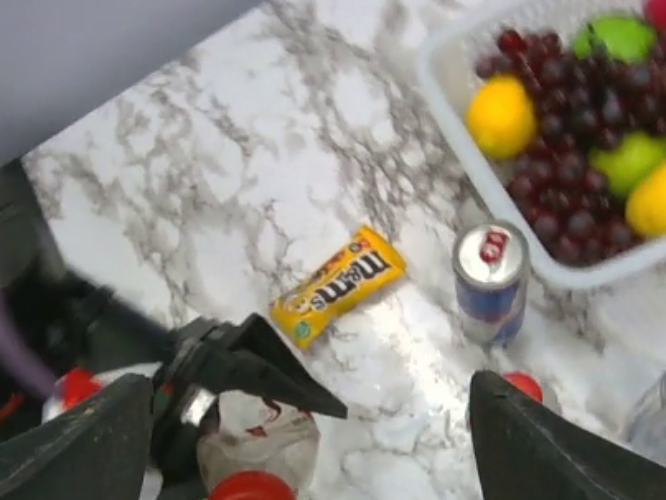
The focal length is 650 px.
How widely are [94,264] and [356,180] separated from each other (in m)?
0.28

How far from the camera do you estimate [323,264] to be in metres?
0.60

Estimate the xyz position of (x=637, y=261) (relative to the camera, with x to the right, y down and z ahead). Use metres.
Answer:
(0.209, 0.008, 0.442)

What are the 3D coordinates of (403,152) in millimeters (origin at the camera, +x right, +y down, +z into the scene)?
(69, -95, 650)

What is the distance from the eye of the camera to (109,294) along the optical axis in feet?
1.07

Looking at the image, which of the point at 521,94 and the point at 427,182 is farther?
the point at 427,182

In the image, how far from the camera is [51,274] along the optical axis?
10.83 inches

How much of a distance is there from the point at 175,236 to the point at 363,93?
9.70 inches

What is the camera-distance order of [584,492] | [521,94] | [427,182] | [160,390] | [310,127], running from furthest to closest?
[310,127]
[427,182]
[521,94]
[160,390]
[584,492]

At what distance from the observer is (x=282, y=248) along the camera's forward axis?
0.63 meters

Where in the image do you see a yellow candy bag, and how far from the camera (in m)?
[335, 286], 0.572 m

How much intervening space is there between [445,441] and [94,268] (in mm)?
397

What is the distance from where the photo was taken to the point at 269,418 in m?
0.35

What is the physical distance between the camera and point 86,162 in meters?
0.74

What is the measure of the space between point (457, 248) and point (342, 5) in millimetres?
420

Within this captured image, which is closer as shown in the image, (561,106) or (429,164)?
(561,106)

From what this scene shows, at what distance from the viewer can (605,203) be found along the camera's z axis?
0.52 meters

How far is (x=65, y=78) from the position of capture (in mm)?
768
